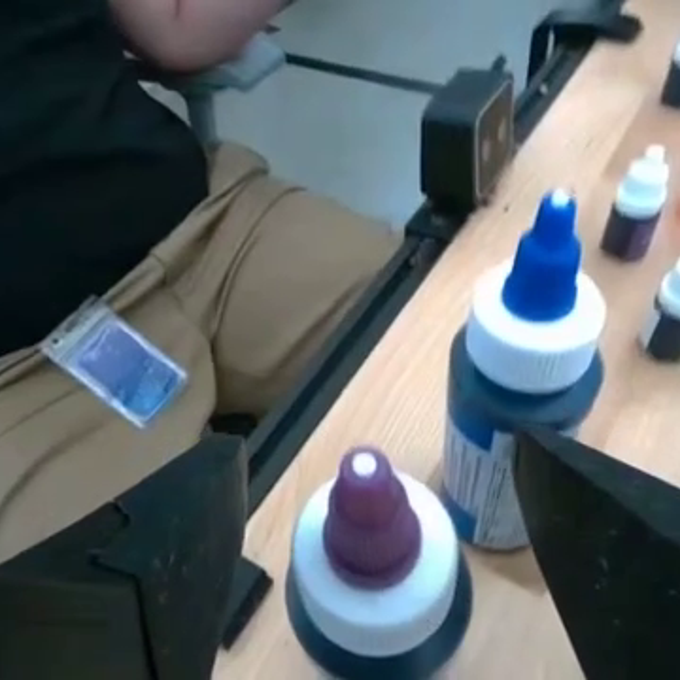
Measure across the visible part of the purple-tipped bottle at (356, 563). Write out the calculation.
Real size ≈ 2.7 cm
Opposite edges: (293, 563), (463, 563)
Size in pixels = 463 − 293 = 170 px
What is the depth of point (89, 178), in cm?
52.3
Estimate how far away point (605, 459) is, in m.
0.086
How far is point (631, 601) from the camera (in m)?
0.071
